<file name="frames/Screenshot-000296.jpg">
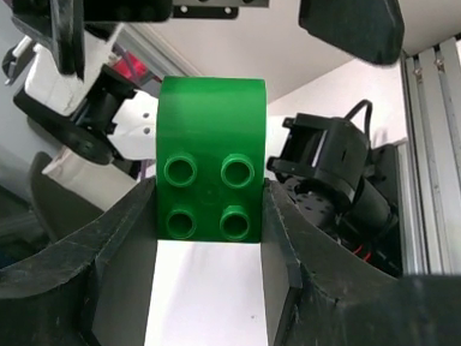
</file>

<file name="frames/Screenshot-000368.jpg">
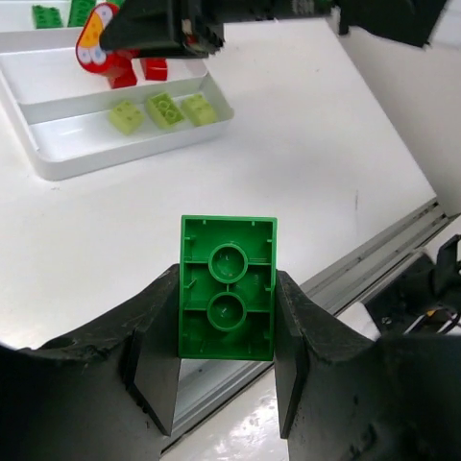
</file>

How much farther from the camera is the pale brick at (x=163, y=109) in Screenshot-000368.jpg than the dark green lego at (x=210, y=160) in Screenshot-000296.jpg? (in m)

0.372 meters

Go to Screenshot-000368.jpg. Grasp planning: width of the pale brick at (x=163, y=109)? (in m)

Approximately 0.037 meters

